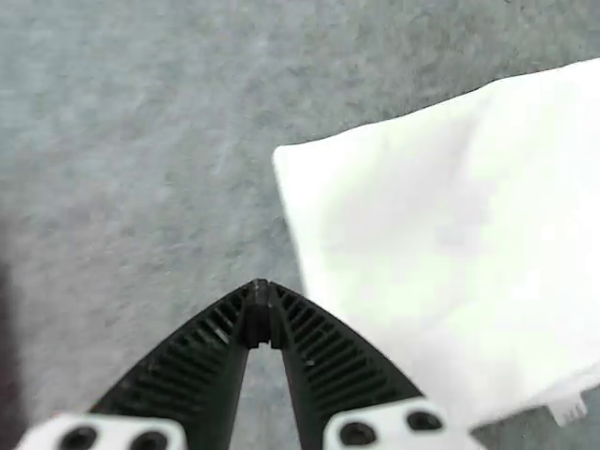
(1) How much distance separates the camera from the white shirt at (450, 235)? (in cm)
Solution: 21.2 cm
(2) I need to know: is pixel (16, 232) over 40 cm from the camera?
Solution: nope
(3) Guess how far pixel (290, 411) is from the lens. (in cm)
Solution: 20.2 cm
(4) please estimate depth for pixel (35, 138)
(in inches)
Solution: 8.3 in
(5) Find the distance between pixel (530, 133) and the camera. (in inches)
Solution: 8.6 in
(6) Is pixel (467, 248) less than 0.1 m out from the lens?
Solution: nope
